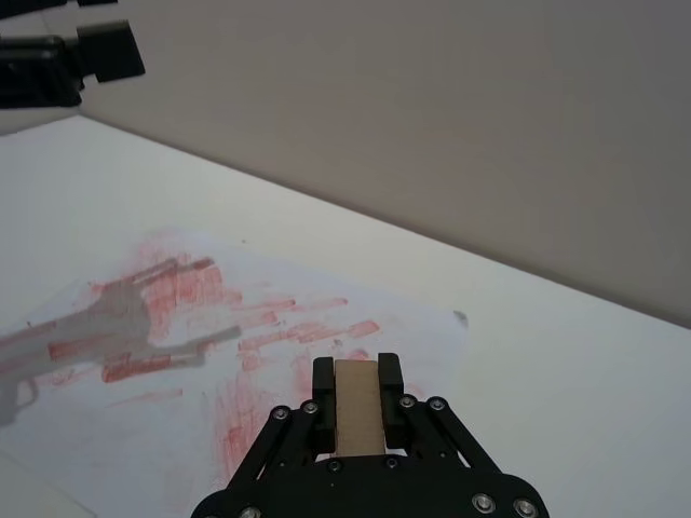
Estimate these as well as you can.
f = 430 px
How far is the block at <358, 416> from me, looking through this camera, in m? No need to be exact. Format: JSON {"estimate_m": 0.15}
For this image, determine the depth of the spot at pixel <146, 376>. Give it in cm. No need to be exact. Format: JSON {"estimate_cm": 27}
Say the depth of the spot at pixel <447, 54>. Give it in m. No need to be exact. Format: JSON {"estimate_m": 0.29}
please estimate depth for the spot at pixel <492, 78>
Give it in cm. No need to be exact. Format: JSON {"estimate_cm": 29}
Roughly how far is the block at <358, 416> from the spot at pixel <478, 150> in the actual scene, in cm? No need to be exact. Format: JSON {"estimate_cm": 24}
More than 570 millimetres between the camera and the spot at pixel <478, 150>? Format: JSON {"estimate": false}
